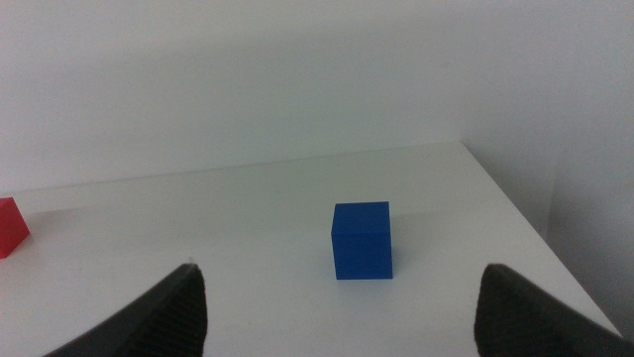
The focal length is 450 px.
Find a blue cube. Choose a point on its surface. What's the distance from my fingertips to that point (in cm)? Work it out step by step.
Where the fingertips would meet: pixel (338, 301), depth ≈ 11.9 cm
Blue cube: pixel (362, 239), depth ≈ 36.9 cm
Forward = object depth − fingertip depth = 36.9 − 11.9 = 25.0 cm
Right of the fingertips ≈ 3.5 cm
Down from the fingertips ≈ 1.6 cm
Distance = √(forward² + right² + down²) = √(25.0² + 3.5² + 1.6²) = 25.3 cm
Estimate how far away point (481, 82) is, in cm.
60.0
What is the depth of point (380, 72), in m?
0.589
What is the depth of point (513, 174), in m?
0.667
